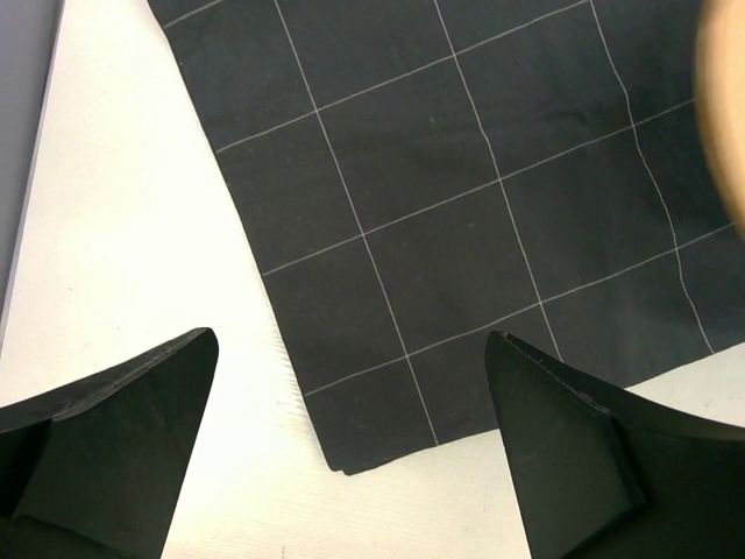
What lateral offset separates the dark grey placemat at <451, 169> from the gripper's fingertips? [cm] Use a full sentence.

The side-to-side move that centers the gripper on the dark grey placemat at <451, 169> is 6.0 centimetres right.

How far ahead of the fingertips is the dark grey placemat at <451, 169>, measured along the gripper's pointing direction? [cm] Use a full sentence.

The dark grey placemat at <451, 169> lies ahead of the gripper tips, along the gripper axis, by 17.0 centimetres.

